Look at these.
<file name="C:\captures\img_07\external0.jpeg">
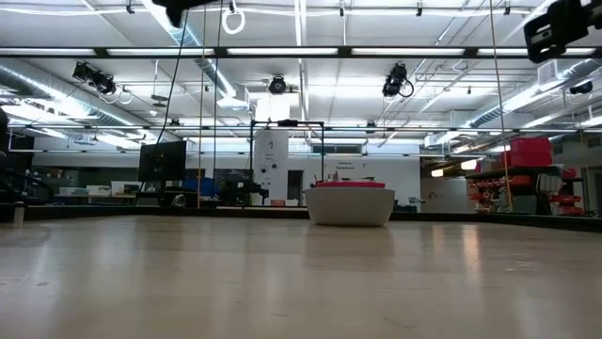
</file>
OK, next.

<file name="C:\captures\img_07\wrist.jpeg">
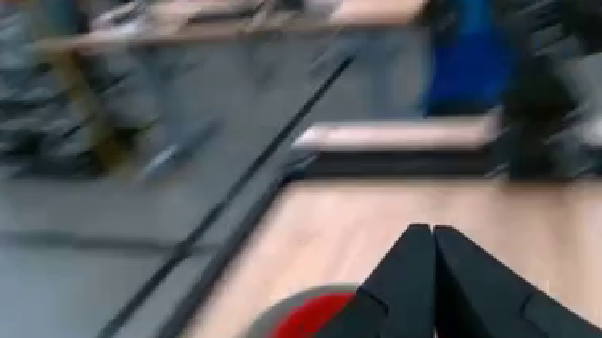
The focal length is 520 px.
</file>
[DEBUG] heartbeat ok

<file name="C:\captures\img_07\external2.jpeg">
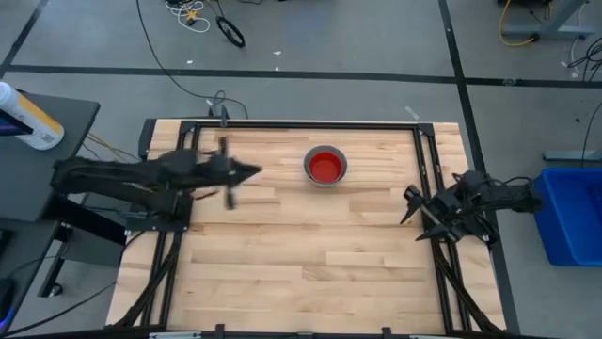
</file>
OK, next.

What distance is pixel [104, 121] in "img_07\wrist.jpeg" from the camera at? Approximately 9.9 feet.
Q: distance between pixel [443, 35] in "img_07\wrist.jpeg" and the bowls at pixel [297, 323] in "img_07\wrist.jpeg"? Approximately 6.3 feet.
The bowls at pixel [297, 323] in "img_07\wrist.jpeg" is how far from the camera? Approximately 1.5 feet.
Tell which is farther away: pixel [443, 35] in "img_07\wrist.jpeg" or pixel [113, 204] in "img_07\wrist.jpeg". Pixel [113, 204] in "img_07\wrist.jpeg".
